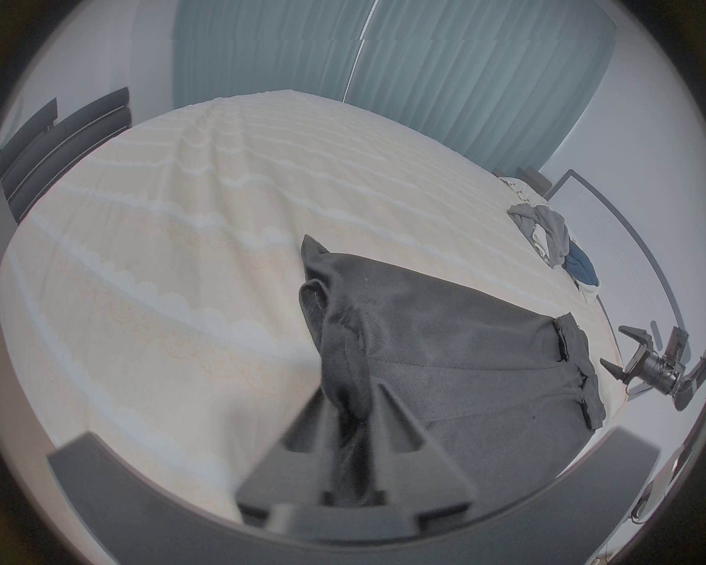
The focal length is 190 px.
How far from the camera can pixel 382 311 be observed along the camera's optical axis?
0.424 feet

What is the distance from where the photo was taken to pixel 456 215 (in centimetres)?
29.4

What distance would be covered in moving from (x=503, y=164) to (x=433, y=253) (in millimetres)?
1831

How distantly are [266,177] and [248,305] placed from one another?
15.7 centimetres

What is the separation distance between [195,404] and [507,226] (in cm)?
62.0

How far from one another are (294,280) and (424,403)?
0.12m

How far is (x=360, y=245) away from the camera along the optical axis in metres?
0.17

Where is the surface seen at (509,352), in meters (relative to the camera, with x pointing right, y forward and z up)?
(0.151, 0.145, -0.067)

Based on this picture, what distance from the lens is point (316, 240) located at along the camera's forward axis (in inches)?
6.30

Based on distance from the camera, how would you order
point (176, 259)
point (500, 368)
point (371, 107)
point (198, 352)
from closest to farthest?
point (198, 352) < point (176, 259) < point (500, 368) < point (371, 107)

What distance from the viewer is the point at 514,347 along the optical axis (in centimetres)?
15.1

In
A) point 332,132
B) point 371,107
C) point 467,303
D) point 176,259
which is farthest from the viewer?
point 371,107

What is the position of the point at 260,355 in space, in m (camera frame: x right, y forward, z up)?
(-0.051, 0.098, -0.041)

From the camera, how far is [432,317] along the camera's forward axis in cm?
14.2

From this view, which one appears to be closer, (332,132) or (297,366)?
(297,366)

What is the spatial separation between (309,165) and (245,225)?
147mm

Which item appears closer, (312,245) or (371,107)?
(312,245)

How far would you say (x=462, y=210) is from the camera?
1.050ft

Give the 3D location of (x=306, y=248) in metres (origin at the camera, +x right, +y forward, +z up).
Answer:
(-0.035, 0.145, 0.026)

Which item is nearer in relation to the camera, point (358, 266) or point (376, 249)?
point (358, 266)

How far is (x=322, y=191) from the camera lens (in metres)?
0.20

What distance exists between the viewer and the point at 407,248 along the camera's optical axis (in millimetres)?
194

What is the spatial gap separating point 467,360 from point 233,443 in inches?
6.32
